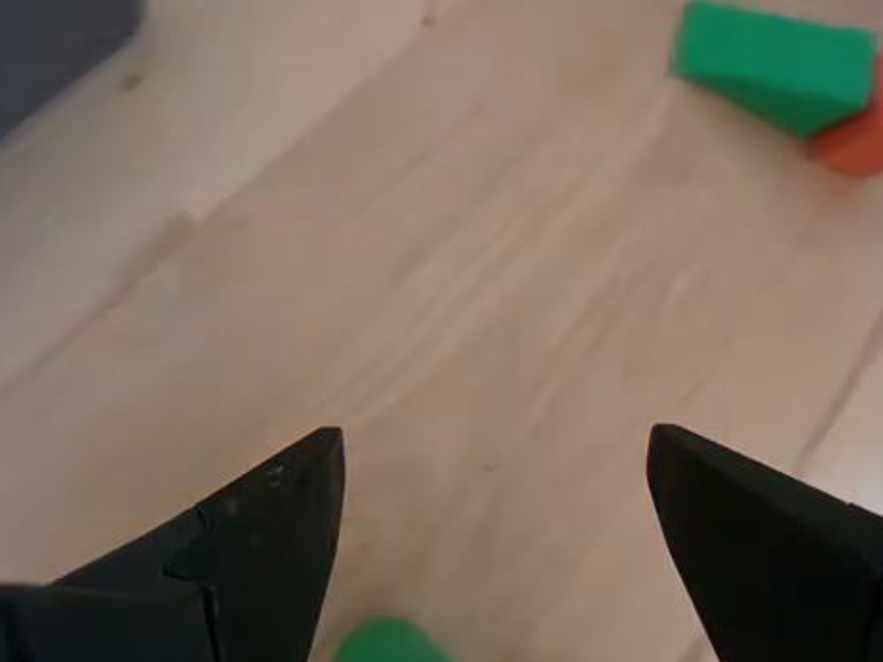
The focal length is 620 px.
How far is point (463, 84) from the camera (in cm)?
18.3
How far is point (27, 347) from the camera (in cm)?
13.9
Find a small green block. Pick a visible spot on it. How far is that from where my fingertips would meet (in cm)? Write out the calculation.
Where the fingertips would meet: at (494, 456), depth ≈ 11.0 cm
Small green block: at (788, 65), depth ≈ 20.8 cm
Forward = object depth - fingertip depth = 20.8 - 11.0 = 9.8 cm
Right of the fingertips ≈ 11.0 cm
Down from the fingertips ≈ -11.5 cm
Distance = √(forward² + right² + down²) = √(9.8² + 11.0² + (-11.5)²) = 18.7 cm
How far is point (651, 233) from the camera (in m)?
0.20
